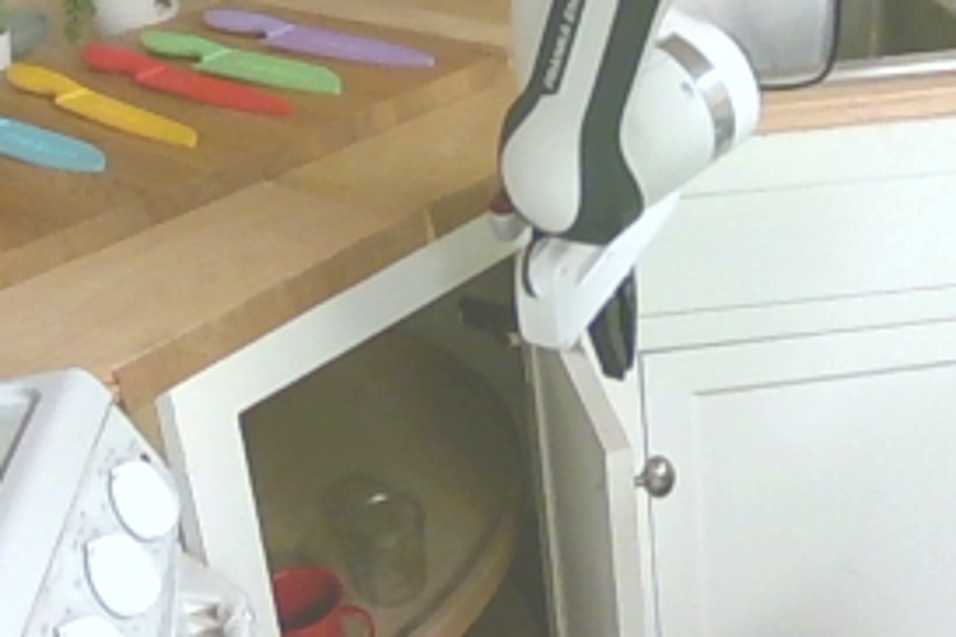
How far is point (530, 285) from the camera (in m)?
0.942
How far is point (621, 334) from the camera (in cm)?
106.0
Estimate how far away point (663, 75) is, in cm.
84.4
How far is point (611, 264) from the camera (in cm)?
101.0
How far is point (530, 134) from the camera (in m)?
0.817
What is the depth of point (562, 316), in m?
0.958
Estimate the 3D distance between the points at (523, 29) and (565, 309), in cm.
20.1
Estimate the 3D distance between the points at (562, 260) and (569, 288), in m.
0.026
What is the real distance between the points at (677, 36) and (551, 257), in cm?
18.0
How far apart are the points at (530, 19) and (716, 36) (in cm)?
12.1
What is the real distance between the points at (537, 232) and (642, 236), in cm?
13.4
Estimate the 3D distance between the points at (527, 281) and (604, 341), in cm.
14.7
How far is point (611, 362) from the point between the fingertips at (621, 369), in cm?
1.9
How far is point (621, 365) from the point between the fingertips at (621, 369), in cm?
2.0
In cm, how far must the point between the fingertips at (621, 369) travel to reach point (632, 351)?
2.1
